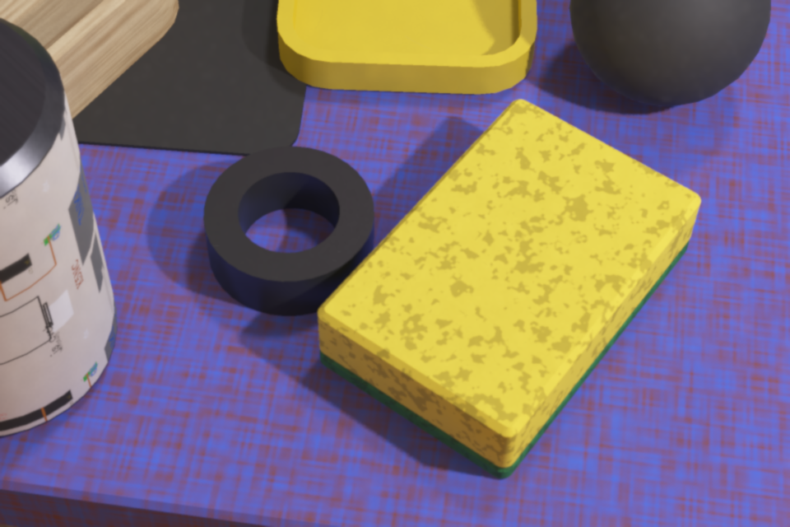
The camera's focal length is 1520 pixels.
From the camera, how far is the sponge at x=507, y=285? 45.1 centimeters
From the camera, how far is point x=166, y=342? 47.0 centimeters
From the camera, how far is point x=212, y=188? 48.2 centimeters
